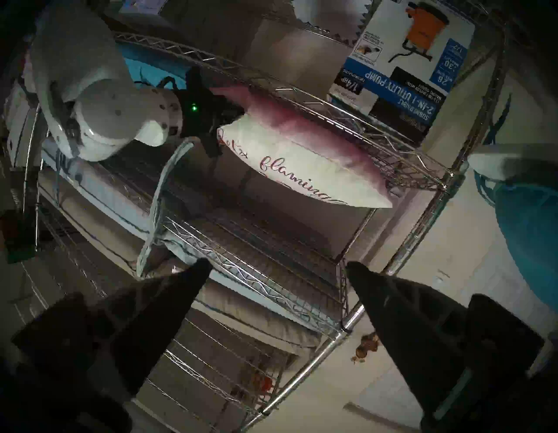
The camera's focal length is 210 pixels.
Query: Which of the surface at (389, 83) and the surface at (189, 323) is the camera farther from? Tell me briefly.
Result: Probably the surface at (189, 323).
Query: Which of the surface at (198, 225) and the surface at (284, 384) is the camera farther from? Tell me briefly.
Result: Probably the surface at (284, 384).
Query: Which of the surface at (351, 395) and the surface at (448, 38) is the camera farther from? Tell me briefly.
Result: Probably the surface at (351, 395).
Query: How far does the surface at (474, 226) lie from the point of view of this shot? Tell me briefly.
Result: About 73.1 cm.
Query: Judging from the image, how far is the surface at (284, 384) from the surface at (448, 38)? Answer in a sentence.
Result: They're about 152.2 cm apart.
Query: I'd like to know the distance between the surface at (198, 225) and the surface at (351, 395). Answer in a sentence.
Result: It's about 121.9 cm.
Query: The surface at (389, 83) and the surface at (474, 226): distance? Tell me briefly.
Result: 75.0 cm or so.
